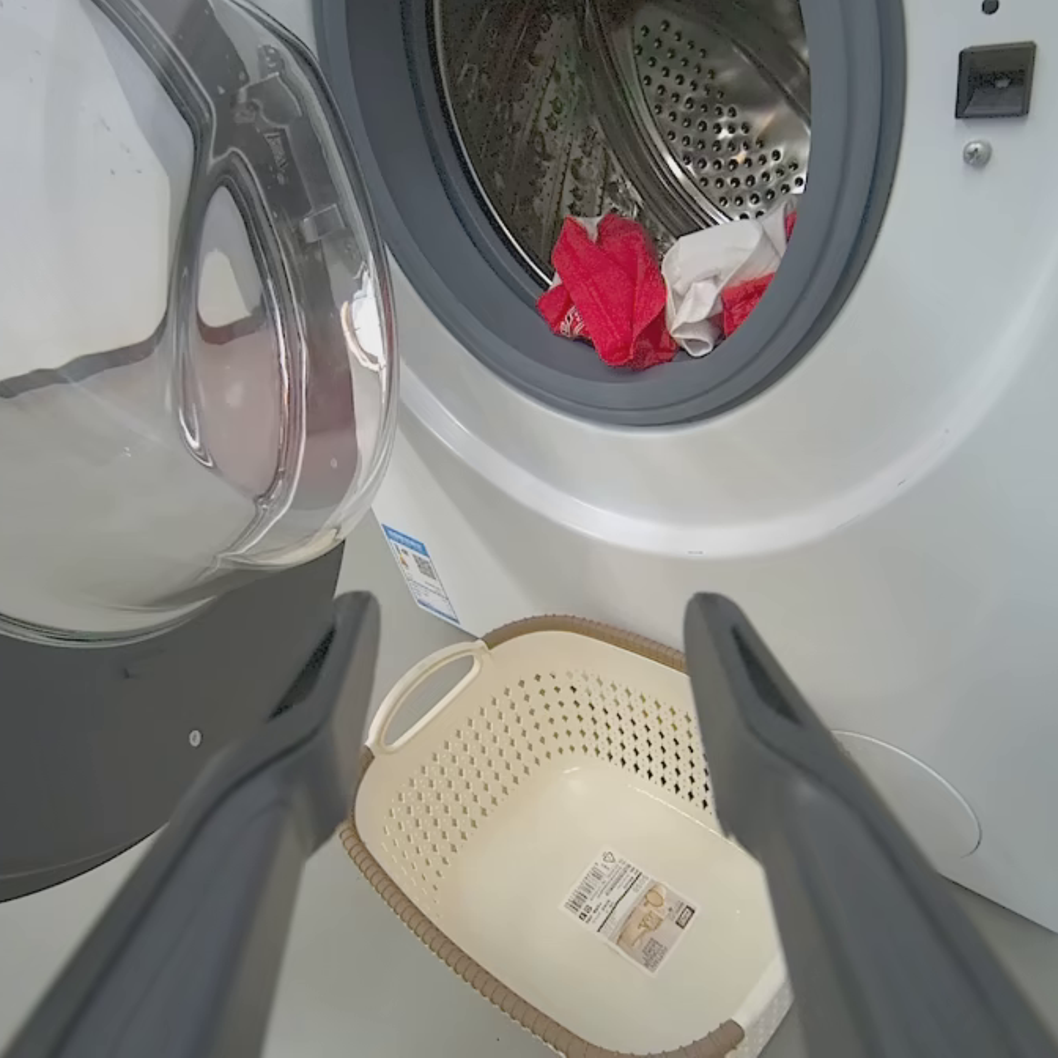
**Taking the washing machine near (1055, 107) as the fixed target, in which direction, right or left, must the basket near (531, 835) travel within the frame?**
right

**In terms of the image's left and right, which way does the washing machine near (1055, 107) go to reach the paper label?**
left

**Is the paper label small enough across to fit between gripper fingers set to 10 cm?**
yes

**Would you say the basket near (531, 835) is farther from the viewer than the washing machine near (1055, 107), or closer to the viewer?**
farther

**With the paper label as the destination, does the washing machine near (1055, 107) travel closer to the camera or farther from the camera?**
farther

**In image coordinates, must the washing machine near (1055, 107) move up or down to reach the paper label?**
down

